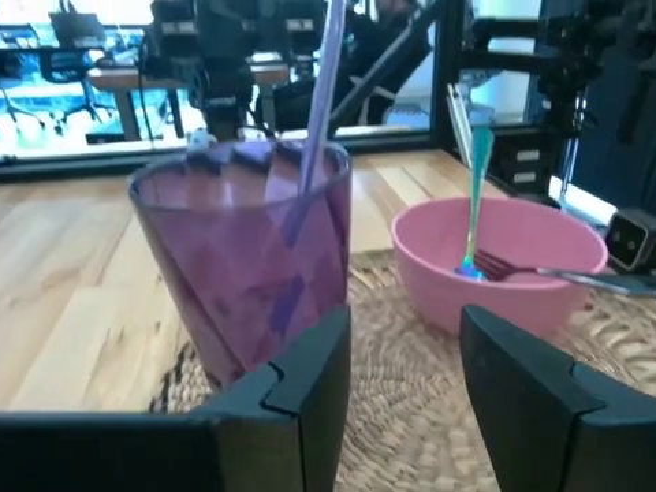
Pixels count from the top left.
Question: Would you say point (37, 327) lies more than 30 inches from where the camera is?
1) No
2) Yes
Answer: 1

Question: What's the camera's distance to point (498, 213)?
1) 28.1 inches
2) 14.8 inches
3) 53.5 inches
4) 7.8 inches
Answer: 2

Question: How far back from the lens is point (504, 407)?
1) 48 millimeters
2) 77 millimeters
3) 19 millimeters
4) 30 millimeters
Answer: 2

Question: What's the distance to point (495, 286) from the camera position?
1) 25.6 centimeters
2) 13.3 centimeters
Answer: 1

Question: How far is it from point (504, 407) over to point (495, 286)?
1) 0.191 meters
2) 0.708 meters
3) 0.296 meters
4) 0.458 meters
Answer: 1

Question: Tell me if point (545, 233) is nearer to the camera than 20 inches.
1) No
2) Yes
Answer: 2

